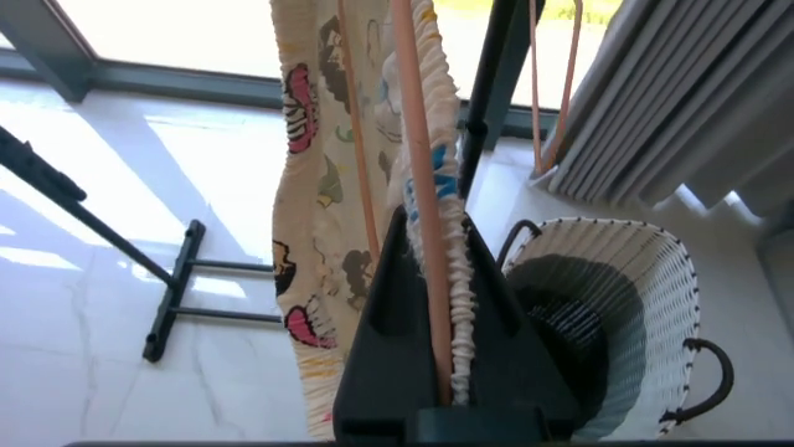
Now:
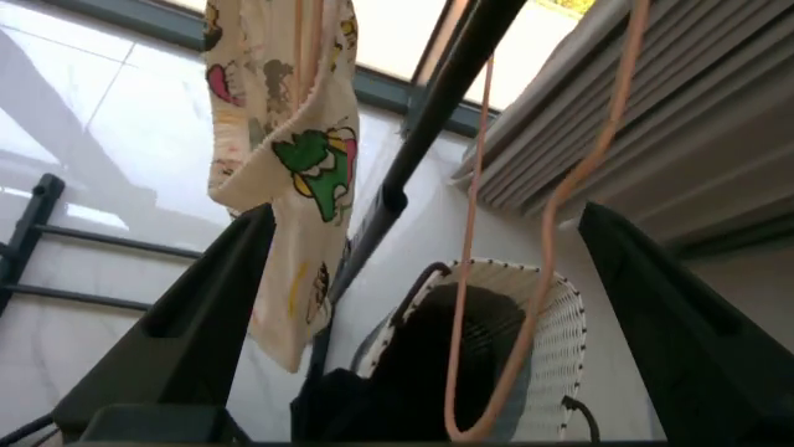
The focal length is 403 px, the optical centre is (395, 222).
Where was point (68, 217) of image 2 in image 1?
[210, 252]
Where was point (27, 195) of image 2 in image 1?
[179, 241]
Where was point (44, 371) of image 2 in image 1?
[202, 377]
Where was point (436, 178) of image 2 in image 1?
[516, 182]
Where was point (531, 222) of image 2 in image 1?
[620, 211]
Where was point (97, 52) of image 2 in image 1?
[221, 125]
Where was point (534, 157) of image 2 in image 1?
[605, 136]
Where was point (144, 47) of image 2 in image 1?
[254, 114]
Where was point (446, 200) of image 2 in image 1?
[526, 198]
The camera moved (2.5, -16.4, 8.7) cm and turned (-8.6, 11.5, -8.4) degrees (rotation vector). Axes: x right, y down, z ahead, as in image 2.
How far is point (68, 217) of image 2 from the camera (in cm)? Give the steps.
In image 1: (210, 252)
Lens distortion: small
With the camera's turn undone = (210, 252) rotated by (8.6, -11.5, 8.4) degrees = (101, 154)
Parallax in y = 154 - 217 = -63 px
Pixels from centre = 154 - 222 = -68 px
Depth = (focal length * move down - pixels from centre * move ahead) / parallax = (403 * (-16.4) - (-68) * 8.7) / (-63) = (-6609.2 - (-591.6)) / (-63) = -6017.6 / (-63) = 95.5 cm
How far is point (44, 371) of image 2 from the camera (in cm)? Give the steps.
In image 1: (202, 377)
Lens distortion: too large to triangulate
Estimated depth ~ 85.5 cm
